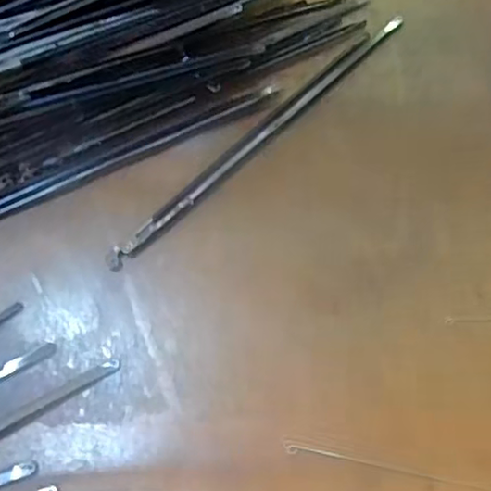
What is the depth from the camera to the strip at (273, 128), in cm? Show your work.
Opposite edges: (110, 266), (397, 17)
Real size across the view ≈ 18.0 cm
Size in the image = √((397 - 110)² + (266 - 17)²) = 380 px
Focal length ≈ 630 px
Distance from the camera = focal length × real size / size in the image = 630 × 18.0 / 380 = 29.8 cm
